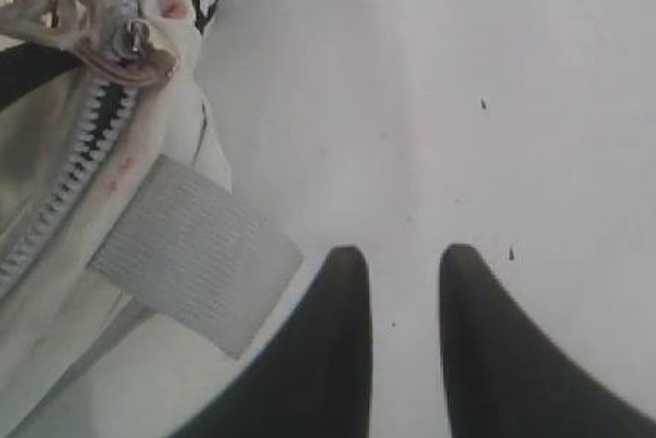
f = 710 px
Q1. Okay, and how long is the grey strap at (187,250)? Reply in plain English.
A1. I'd say 5.3 centimeters.

Q2. Ignore everything else; how wide is the grey strap at (187,250)? Reply in plain English.
A2. Looks like 3.6 centimeters.

Q3. How far away from the viewer does the bag sit? Reply in plain English.
A3. That's 19.3 centimeters.

